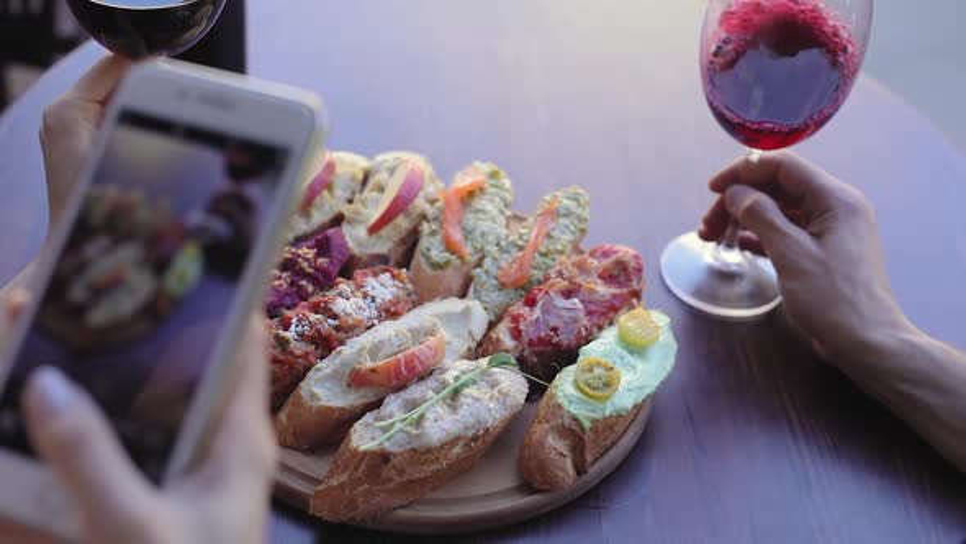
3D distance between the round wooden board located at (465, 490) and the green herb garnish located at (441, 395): 5.2 cm
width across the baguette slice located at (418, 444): 5.3 cm
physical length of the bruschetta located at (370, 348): 13.1 cm
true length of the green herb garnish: 9.6 cm
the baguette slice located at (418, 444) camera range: 82.1 cm
